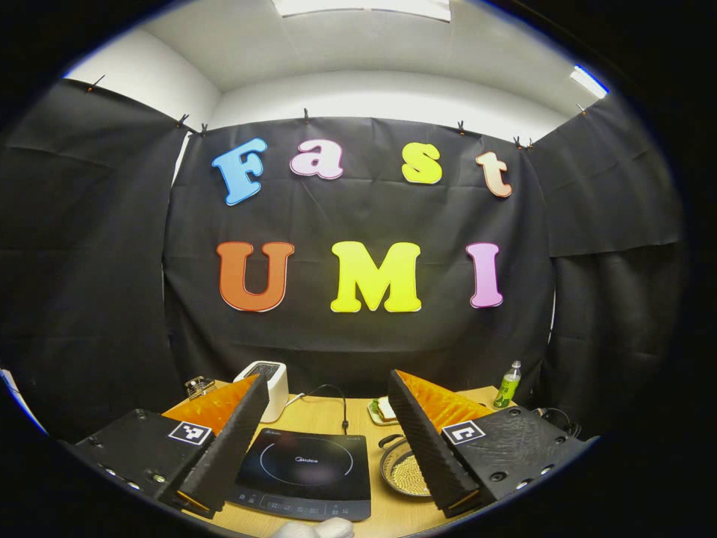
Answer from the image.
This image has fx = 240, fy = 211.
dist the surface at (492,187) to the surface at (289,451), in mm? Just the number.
1400

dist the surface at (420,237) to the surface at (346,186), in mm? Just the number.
387

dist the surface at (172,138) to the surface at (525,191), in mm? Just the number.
1804

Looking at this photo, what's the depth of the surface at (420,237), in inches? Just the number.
37.6

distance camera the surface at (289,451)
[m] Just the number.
0.391

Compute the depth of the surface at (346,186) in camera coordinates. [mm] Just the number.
941

